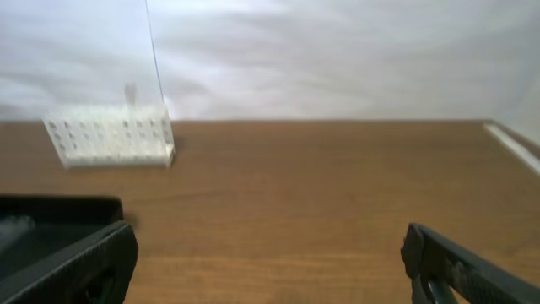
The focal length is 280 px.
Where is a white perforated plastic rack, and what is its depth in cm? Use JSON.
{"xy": [104, 135], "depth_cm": 44.1}
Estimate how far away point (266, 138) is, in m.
0.56
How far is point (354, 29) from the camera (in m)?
0.55
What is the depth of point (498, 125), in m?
0.63
